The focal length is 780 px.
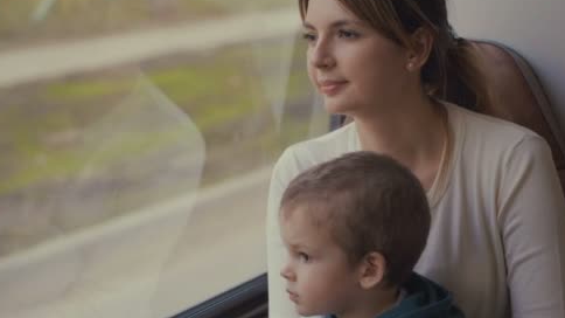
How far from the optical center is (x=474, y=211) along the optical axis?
1.20 m

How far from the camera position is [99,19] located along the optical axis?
49.7 inches

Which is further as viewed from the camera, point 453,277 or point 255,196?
point 255,196

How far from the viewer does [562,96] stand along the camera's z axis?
1.70 m

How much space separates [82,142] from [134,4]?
9.6 inches

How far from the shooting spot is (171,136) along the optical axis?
4.85 ft

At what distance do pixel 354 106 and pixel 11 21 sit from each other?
1.69 ft

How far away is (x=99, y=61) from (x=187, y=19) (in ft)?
0.68

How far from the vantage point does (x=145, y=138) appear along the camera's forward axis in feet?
4.70

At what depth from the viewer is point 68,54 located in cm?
122

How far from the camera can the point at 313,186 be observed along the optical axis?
1.05 m

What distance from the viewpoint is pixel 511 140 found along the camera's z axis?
47.2 inches

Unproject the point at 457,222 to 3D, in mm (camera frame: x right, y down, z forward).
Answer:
(269, 98, 1202)

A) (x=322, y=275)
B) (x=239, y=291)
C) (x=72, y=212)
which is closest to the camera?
(x=322, y=275)

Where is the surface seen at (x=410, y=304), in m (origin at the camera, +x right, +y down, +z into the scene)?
(0.17, 0.20, 1.05)

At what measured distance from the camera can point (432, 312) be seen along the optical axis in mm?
1039

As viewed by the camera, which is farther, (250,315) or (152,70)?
(250,315)

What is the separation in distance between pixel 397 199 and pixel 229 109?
0.66 meters

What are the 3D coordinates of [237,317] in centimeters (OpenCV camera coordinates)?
(-9, 33, 166)

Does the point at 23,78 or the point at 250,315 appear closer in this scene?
the point at 23,78

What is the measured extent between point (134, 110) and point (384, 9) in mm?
479

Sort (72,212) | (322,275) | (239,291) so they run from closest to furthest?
(322,275)
(72,212)
(239,291)

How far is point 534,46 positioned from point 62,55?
1.02 metres
